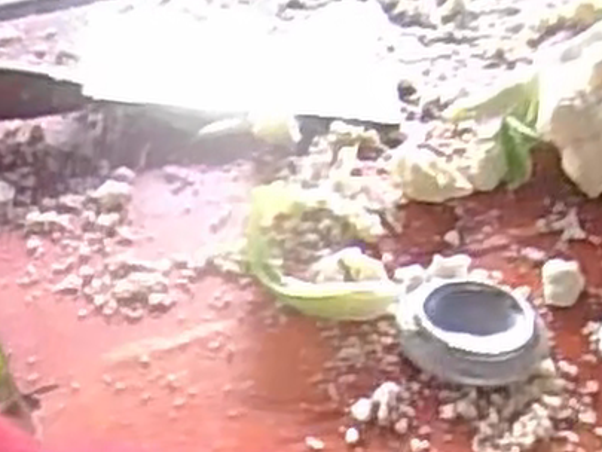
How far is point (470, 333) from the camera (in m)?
0.478
